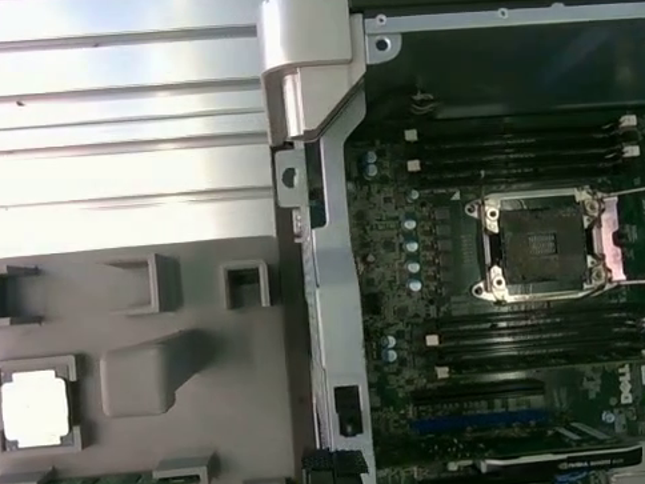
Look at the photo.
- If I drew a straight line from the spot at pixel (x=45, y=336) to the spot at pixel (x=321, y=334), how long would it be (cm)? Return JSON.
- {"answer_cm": 24.3}
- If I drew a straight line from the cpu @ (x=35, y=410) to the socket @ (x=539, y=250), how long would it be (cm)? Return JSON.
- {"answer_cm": 35.6}
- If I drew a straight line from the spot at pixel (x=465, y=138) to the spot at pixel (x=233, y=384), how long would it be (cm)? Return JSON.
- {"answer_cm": 23.4}
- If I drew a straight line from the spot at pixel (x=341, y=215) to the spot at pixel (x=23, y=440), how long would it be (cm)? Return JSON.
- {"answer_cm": 27.3}
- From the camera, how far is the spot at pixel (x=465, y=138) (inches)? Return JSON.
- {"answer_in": 14.6}
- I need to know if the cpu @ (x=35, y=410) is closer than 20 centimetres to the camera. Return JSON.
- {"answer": false}
